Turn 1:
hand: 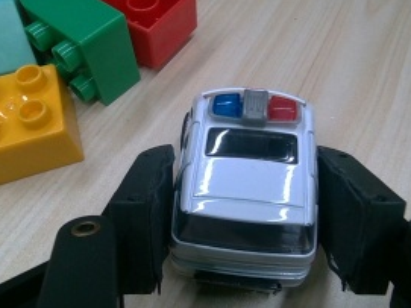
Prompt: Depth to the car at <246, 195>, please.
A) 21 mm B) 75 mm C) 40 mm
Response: B

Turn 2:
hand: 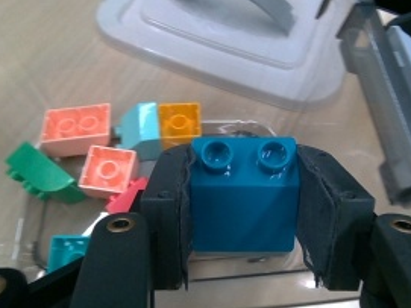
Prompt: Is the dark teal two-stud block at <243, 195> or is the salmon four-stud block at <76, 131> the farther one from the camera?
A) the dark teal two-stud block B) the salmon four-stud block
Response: B

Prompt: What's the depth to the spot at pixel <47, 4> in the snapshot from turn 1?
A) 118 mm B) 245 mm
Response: A

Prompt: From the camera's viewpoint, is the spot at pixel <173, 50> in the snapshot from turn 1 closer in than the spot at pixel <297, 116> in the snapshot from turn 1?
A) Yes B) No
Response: B

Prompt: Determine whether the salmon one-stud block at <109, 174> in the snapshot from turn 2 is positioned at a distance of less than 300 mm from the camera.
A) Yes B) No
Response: A

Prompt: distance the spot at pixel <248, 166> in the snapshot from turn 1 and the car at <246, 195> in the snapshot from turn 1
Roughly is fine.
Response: 7 mm.

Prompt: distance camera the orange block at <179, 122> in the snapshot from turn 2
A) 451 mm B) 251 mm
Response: B

